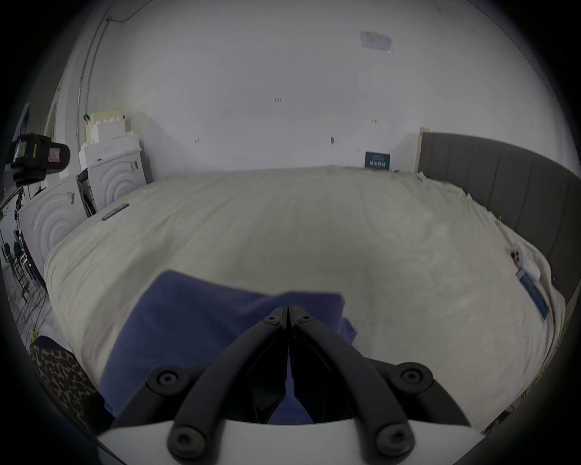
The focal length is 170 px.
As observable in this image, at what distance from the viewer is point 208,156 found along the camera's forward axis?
112.1 centimetres

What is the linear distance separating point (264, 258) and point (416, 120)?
129.7 cm

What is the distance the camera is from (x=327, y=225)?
348mm

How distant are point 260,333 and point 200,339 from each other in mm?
120

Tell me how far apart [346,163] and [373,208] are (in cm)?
75.9

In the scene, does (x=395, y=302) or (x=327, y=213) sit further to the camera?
(x=327, y=213)

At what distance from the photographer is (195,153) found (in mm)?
1115

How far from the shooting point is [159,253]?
279 millimetres

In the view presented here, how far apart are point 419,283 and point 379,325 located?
10.1 cm

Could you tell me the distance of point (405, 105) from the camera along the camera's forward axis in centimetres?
75.4

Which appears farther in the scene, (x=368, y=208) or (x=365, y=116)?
(x=365, y=116)

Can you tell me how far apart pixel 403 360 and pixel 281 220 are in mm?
328

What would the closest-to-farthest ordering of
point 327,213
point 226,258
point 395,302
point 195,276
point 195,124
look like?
point 395,302 → point 195,276 → point 226,258 → point 327,213 → point 195,124

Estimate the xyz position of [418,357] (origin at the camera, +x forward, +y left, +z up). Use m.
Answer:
(0.114, -0.133, -0.130)

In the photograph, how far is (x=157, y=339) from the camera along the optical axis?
0.126 m

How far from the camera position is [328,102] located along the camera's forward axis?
2.795 ft

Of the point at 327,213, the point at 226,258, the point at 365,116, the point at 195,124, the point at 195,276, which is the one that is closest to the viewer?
the point at 195,276

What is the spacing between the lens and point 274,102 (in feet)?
2.916

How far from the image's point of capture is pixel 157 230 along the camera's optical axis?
14.16 inches

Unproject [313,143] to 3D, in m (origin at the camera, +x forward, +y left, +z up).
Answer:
(1.002, -0.142, 0.576)

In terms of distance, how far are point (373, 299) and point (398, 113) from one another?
121.1 centimetres

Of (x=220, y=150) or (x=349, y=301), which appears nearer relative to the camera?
(x=349, y=301)

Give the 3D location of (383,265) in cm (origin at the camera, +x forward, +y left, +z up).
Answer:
(23.9, -14.4, -5.1)
